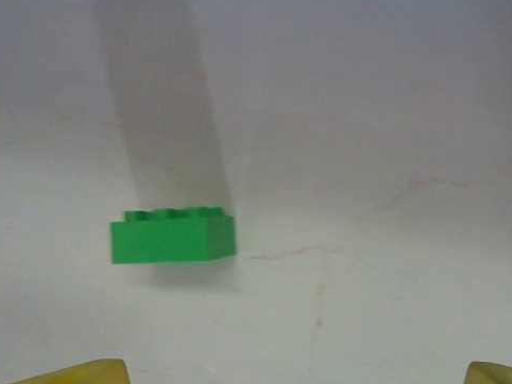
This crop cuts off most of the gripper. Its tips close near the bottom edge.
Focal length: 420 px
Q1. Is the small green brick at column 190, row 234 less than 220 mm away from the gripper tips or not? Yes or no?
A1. Yes.

